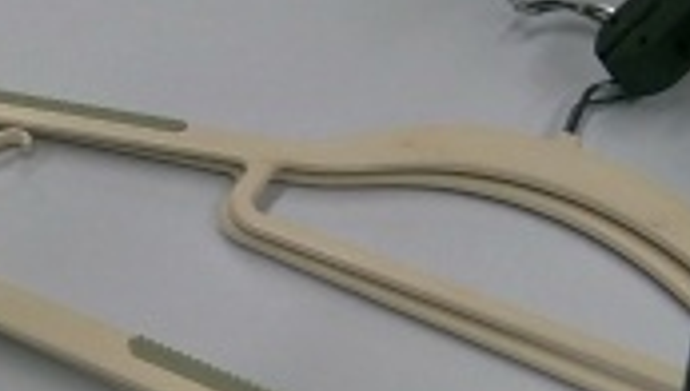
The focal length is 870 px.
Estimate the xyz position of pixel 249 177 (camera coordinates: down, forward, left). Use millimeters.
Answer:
(-5, 242, 27)

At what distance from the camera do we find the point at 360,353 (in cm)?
21.3

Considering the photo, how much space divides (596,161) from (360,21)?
0.097m

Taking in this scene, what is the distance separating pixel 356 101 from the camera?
0.281 m

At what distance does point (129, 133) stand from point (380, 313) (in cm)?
9.1

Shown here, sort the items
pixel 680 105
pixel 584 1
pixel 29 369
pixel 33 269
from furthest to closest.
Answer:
pixel 584 1 > pixel 680 105 > pixel 33 269 > pixel 29 369

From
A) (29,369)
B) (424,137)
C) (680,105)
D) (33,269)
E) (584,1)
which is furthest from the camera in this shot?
(584,1)

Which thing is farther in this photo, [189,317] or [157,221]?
[157,221]

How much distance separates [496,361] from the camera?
21.7cm

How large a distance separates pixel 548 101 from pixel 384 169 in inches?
2.81

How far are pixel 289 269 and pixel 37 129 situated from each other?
0.291 feet

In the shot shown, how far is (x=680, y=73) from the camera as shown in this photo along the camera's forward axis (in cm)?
28.7

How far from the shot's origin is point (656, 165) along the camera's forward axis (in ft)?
0.909

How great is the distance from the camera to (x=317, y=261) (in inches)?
8.98

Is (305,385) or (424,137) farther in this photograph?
(424,137)

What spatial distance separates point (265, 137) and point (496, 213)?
7.1cm

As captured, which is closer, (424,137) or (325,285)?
(325,285)

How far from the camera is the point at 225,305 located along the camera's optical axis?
0.712 feet

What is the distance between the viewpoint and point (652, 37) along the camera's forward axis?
0.921 ft

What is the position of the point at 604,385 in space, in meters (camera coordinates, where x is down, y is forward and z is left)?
(0.045, 0.215, -0.061)

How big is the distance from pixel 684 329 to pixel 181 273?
129 millimetres

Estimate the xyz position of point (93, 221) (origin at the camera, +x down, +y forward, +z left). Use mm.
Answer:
(7, 231, 69)

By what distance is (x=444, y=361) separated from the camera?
0.215 meters
